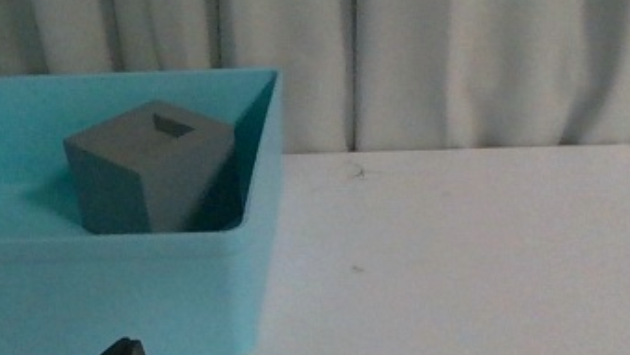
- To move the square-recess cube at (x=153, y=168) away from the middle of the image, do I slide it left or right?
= left
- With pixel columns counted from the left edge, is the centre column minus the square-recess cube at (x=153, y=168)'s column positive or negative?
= positive
